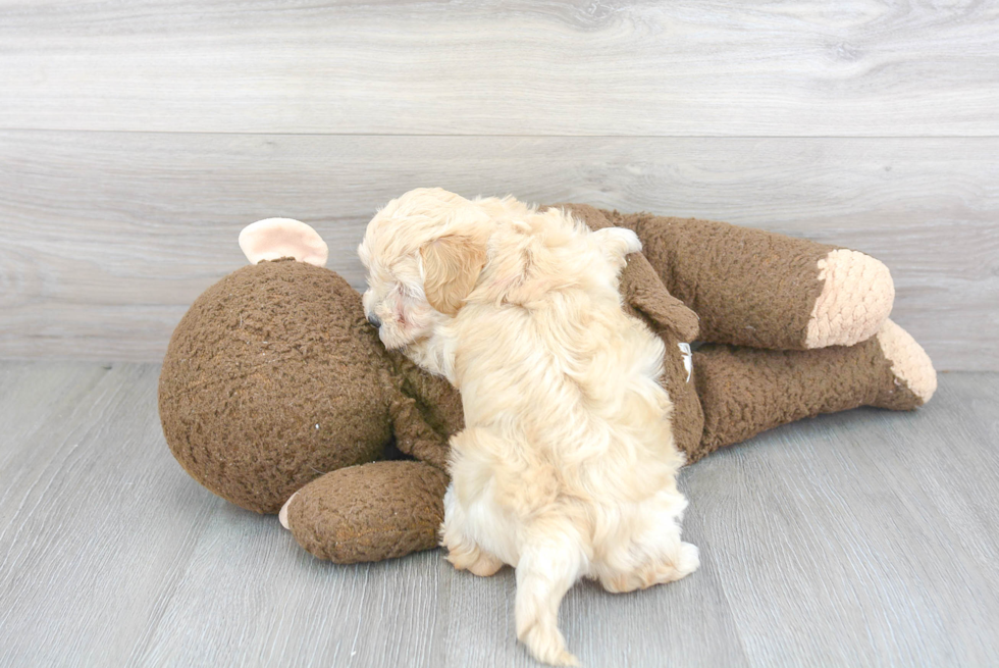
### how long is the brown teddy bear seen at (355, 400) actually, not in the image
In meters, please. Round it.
Somewhere around 0.47 meters.

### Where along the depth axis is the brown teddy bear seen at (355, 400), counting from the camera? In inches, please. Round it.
25 inches.

